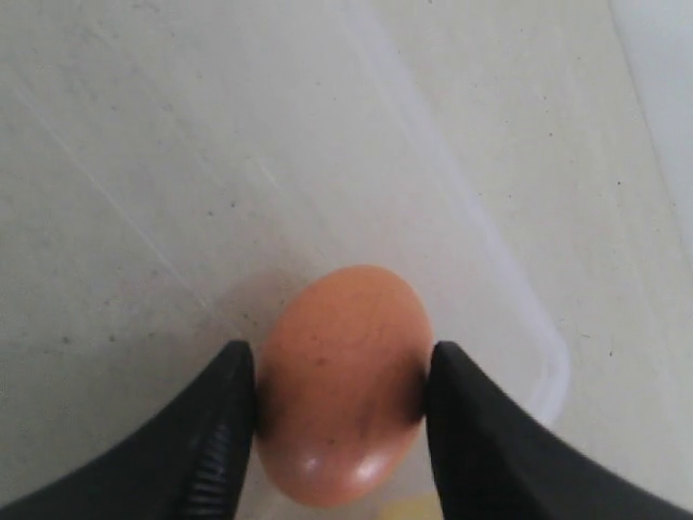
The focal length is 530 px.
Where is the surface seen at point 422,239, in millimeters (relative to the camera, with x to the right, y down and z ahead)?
(28, 1, 192)

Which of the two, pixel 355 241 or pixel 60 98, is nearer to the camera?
pixel 60 98

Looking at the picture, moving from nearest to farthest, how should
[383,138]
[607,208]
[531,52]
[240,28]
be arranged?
[240,28] → [383,138] → [531,52] → [607,208]

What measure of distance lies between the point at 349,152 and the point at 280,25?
44mm

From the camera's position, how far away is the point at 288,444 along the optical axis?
9.9 centimetres

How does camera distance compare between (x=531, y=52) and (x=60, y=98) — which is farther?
(x=531, y=52)

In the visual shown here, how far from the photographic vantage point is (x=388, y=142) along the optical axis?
187 millimetres

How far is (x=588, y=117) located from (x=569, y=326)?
0.106m

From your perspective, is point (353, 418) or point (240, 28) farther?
point (240, 28)

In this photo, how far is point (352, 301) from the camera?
0.119m

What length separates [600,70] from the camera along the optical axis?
28.1 cm

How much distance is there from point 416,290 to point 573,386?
102 mm

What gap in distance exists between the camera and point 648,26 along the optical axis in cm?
29.4

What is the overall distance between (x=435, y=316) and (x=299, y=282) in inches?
2.33

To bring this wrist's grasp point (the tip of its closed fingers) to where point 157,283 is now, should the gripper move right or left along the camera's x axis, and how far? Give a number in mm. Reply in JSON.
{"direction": "left", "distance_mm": 46}

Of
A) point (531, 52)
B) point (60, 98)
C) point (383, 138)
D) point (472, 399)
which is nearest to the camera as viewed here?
point (472, 399)

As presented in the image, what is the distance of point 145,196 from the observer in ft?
0.441

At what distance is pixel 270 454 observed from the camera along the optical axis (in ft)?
0.251

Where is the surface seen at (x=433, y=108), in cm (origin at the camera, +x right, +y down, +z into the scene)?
(3.4, -4.9, 20.3)

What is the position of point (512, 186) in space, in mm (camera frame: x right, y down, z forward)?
(71, -22, 228)

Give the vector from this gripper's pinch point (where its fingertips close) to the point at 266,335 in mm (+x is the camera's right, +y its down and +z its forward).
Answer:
(-21, -4, 30)

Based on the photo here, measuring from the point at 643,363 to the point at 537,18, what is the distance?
0.590 ft

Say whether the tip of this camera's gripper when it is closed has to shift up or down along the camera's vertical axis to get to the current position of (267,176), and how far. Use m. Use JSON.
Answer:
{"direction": "up", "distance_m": 0.050}

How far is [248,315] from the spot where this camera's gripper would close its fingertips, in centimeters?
3.9

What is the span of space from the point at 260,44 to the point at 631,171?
22.4 cm

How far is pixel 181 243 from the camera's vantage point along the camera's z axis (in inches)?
5.46

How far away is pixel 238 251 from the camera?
0.148 metres
